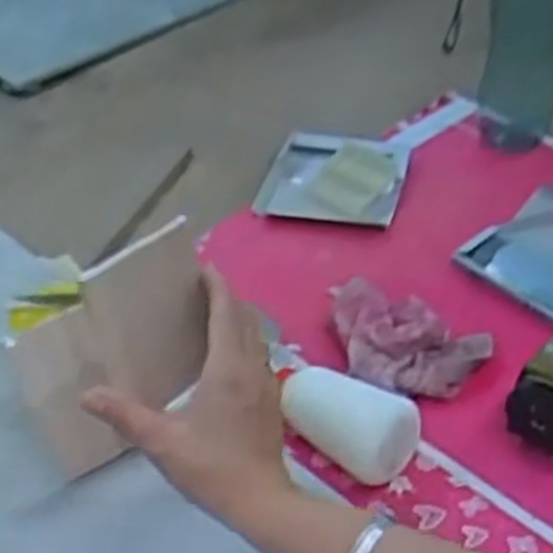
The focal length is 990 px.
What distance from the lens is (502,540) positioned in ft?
2.170

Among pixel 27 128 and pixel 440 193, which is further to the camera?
pixel 27 128

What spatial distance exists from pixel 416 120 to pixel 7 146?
0.449 metres

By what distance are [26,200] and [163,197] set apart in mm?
138

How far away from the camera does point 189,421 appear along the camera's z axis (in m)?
0.558

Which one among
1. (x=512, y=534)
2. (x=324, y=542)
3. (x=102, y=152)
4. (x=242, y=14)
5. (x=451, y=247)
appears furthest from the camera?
(x=242, y=14)

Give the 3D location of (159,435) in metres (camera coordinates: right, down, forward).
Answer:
(-0.067, 0.091, 0.561)

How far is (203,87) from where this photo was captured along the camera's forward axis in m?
1.200

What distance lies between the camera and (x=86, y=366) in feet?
2.318

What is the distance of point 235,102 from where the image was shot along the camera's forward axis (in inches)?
47.61

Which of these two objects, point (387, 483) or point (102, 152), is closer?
point (387, 483)

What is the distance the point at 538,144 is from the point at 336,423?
48.2 cm

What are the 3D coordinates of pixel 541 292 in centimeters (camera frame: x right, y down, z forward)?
(22.7, 1.4, 84.7)

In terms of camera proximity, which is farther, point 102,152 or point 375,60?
point 375,60

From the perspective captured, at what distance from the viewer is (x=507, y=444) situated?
72.8cm

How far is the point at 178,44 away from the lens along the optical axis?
1266mm

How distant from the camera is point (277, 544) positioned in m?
0.539

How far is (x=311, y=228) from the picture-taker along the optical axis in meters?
0.957

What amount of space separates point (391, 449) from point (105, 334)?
8.56 inches

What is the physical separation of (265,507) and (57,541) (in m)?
0.190

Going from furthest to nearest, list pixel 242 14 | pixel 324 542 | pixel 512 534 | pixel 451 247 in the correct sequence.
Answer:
pixel 242 14, pixel 451 247, pixel 512 534, pixel 324 542

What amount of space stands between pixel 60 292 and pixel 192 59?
569 mm

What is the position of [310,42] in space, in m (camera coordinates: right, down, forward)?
(0.044, -0.299, 1.275)
